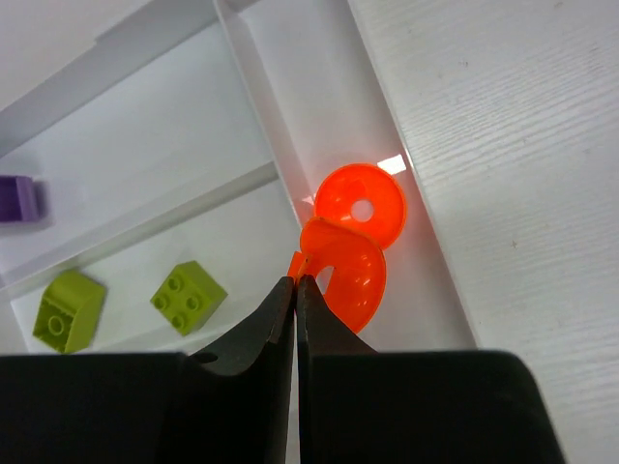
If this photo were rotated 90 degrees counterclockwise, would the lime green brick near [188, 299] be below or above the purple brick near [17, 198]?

above

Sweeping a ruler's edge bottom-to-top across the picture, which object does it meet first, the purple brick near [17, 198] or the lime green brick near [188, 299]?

the lime green brick

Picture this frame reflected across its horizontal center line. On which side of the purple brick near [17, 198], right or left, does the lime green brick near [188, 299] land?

right

